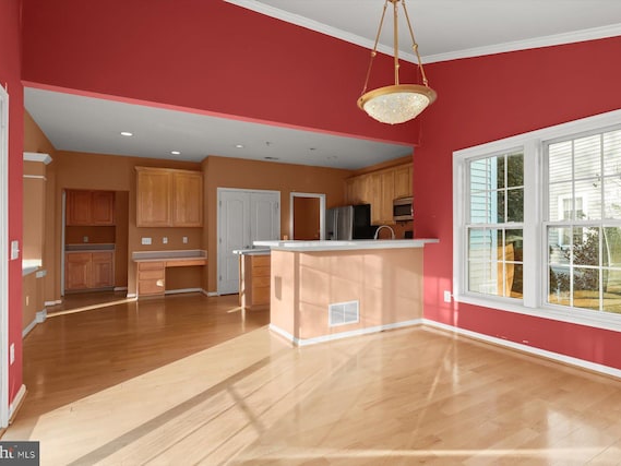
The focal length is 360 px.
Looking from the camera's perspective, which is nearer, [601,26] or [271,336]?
[601,26]

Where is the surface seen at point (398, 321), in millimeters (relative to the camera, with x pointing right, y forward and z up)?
(1103, 4457, -1102)

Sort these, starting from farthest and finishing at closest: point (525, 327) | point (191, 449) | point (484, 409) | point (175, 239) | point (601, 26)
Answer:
point (175, 239) → point (525, 327) → point (601, 26) → point (484, 409) → point (191, 449)

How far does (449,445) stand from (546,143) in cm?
294

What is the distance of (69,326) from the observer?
4.57 m

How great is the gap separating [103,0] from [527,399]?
14.3ft

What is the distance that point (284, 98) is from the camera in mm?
3551

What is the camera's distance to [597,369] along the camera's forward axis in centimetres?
303

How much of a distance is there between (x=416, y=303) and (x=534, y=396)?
2066 mm

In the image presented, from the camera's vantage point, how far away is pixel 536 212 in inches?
136

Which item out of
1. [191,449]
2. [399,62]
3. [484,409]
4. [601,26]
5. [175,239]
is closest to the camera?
[191,449]

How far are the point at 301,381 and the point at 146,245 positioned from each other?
17.0ft

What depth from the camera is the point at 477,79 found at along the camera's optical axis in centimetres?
399

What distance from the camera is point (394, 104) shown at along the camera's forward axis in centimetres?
230

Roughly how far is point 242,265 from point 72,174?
3.65 m

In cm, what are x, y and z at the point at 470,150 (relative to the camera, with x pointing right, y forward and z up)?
(182, 404, 94)

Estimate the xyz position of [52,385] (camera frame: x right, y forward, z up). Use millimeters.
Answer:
(-2017, 2820, -1196)

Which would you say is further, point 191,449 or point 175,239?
point 175,239

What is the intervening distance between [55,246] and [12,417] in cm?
449

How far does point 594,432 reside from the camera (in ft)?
6.99

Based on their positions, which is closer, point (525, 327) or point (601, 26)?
point (601, 26)

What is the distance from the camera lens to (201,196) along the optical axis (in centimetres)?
717

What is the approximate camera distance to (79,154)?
651 cm
